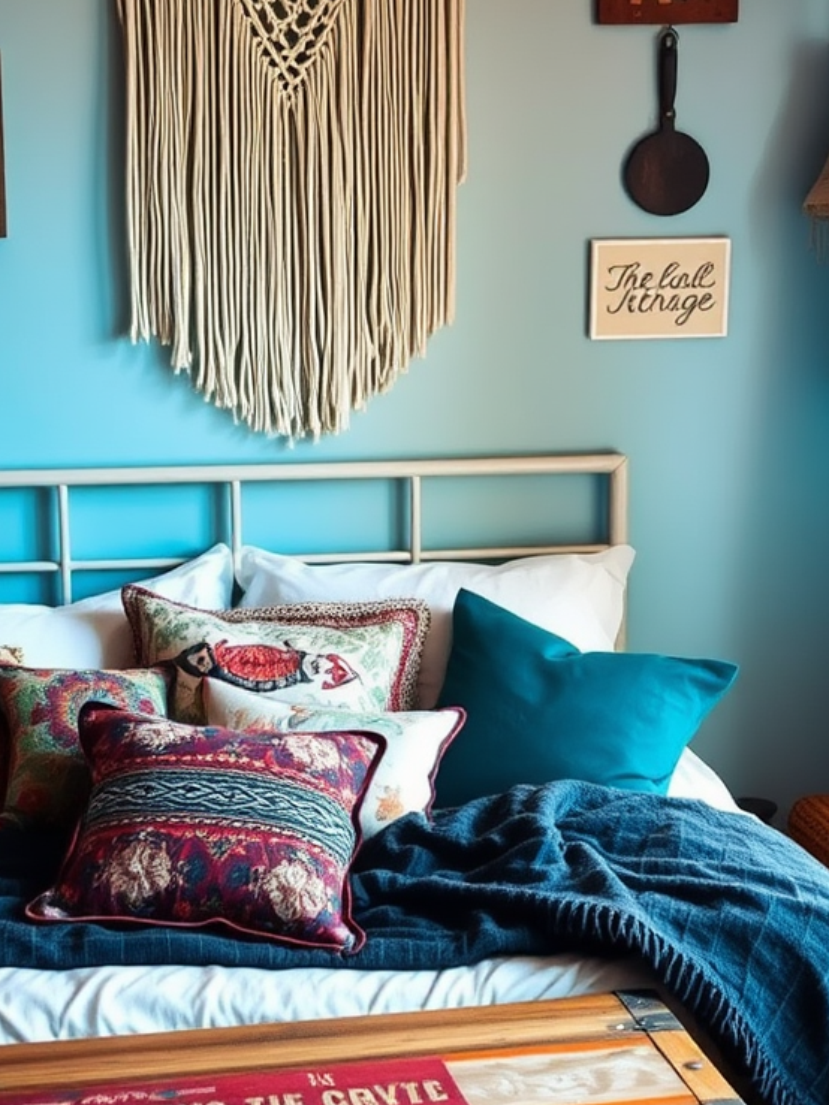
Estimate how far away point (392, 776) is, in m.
2.78
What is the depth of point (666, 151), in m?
3.38
